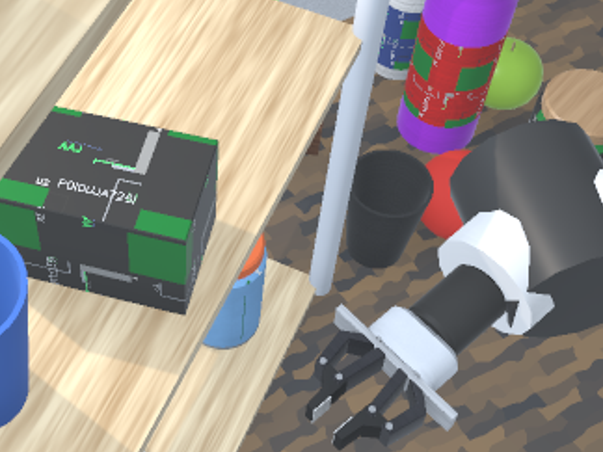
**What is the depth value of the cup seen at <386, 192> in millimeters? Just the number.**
1031

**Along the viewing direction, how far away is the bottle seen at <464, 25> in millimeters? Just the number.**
978

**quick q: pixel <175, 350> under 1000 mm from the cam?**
Yes.

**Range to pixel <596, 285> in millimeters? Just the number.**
790

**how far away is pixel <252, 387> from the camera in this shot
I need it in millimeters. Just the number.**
947

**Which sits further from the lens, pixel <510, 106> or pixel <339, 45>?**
pixel <510, 106>

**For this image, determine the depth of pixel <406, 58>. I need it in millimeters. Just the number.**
1148

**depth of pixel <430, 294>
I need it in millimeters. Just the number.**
784

